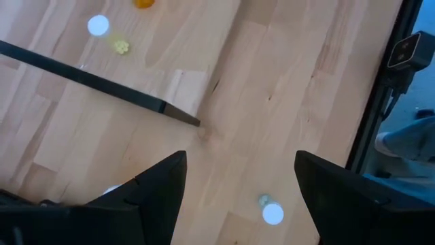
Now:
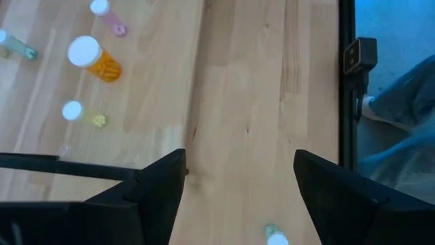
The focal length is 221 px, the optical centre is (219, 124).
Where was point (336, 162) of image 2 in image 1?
[346, 156]
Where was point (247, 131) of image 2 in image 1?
[269, 99]
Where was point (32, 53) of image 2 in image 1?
out of view
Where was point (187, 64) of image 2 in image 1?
[228, 10]
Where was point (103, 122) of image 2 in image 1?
[126, 49]
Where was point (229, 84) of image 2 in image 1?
[263, 46]
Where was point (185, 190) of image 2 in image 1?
[191, 140]
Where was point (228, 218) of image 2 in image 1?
[227, 178]
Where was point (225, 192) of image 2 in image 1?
[231, 152]
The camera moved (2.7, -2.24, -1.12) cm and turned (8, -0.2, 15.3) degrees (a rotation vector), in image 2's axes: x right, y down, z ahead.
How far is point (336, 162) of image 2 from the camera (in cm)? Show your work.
In image 1: (346, 156)
Lens distortion: small
Corrected for the turn = (346, 156) rotated by (-8, 0.2, -15.3) degrees = (358, 152)
Parallax in x = 358 - 336 = 22 px
Pixels from centre = 358 - 219 = 139 px
Depth = (focal length * move right - pixels from centre * move ahead) / parallax = (221 * 2.7 - 139 * (-1.12)) / 22 = (596.7 - (-155.68)) / 22 = 752.38 / 22 = 34.2 cm
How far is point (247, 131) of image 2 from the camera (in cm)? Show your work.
In image 1: (269, 99)
Lens distortion: small
Corrected for the turn = (269, 99) rotated by (-8, 0.2, -15.3) degrees = (265, 117)
Parallax in x = 265 - 247 = 18 px
Pixels from centre = 265 - 219 = 46 px
Depth = (focal length * move right - pixels from centre * move ahead) / parallax = (221 * 2.7 - 46 * (-1.12)) / 18 = (596.7 - (-51.52)) / 18 = 648.22 / 18 = 36.0 cm
